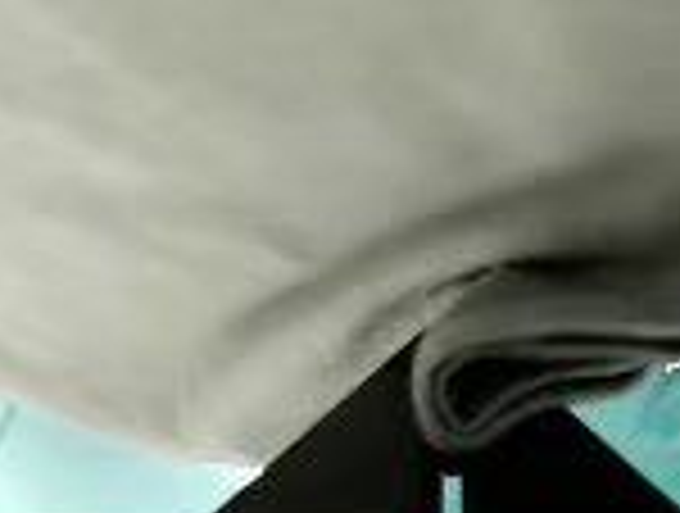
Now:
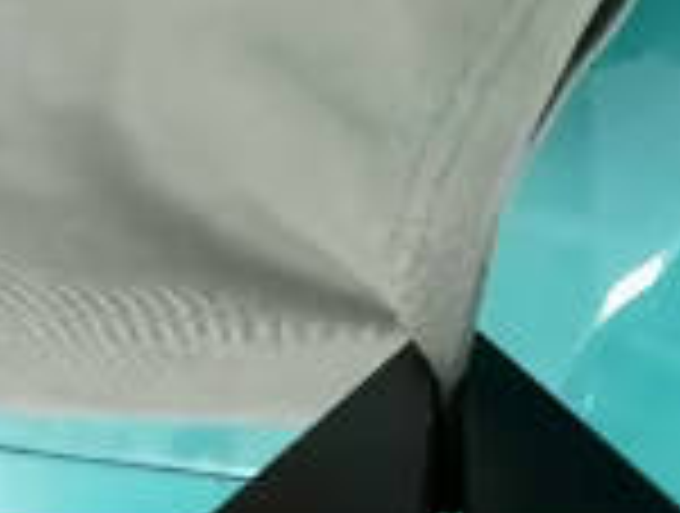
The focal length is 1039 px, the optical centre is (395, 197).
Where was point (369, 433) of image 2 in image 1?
on the gripper
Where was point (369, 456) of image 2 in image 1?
on the gripper
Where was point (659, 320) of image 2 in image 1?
out of view
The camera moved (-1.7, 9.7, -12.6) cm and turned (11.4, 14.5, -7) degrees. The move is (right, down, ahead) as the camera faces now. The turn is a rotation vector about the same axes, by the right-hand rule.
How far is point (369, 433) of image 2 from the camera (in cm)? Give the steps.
In image 1: it moves with the camera, so can't triangulate
Estimated depth ≈ 12.4 cm
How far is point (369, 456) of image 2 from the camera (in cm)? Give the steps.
In image 1: it moves with the camera, so can't triangulate
Estimated depth ≈ 11.8 cm
